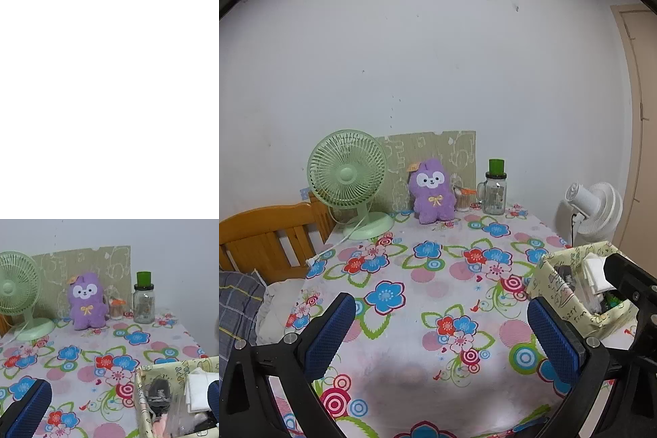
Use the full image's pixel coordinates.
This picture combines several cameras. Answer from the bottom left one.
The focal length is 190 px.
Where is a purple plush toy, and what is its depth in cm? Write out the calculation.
Position in the image: (87, 301)
Edges: (70, 302), (103, 299)
Apparent span = sqrt((103 - 70)^2 + (302 - 299)^2) = 33 px
Actual span: about 12.5 cm
Depth = focal length * actual span / apparent span = 190 * 12.5 / 33 = 72.0 cm
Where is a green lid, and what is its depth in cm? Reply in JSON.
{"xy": [144, 279], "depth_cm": 65.0}
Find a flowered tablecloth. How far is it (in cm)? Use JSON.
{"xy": [81, 363], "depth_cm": 50.2}
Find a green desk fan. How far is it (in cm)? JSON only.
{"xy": [12, 289], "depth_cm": 50.1}
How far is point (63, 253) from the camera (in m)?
0.69
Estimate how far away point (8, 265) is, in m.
0.48
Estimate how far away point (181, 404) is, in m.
0.28
